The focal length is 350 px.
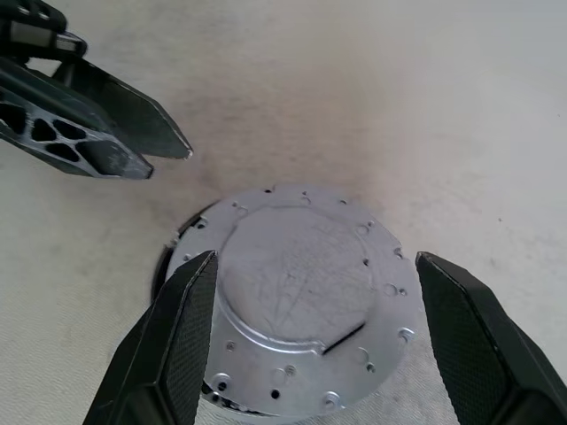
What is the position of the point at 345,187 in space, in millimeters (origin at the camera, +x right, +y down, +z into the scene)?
(38, -15, 205)

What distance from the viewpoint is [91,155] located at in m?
0.114

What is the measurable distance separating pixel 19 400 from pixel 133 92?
13.1cm

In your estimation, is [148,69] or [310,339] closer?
[310,339]

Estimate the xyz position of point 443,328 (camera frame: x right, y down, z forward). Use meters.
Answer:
(0.039, 0.028, 0.084)

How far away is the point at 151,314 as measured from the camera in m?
0.072

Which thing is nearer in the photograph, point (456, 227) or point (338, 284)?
point (338, 284)

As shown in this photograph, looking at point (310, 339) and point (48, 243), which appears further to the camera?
point (48, 243)

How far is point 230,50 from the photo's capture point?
28.6cm

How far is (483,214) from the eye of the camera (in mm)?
199

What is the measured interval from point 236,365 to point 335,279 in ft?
0.142

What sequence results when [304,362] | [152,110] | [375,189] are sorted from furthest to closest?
[375,189] → [152,110] → [304,362]

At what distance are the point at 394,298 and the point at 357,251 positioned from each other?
21 millimetres

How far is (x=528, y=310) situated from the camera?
0.166 metres

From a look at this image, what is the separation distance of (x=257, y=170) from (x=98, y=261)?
0.098 metres

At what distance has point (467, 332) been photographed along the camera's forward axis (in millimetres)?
74

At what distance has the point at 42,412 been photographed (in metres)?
0.131

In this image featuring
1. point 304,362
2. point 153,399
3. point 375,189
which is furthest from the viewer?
point 375,189

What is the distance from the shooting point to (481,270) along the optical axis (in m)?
0.178

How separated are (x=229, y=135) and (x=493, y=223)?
16.4 cm

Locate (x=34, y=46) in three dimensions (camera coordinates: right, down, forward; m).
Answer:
(-0.091, -0.062, 0.130)

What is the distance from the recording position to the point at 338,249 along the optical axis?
13.1 cm

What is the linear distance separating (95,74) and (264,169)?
3.88 inches
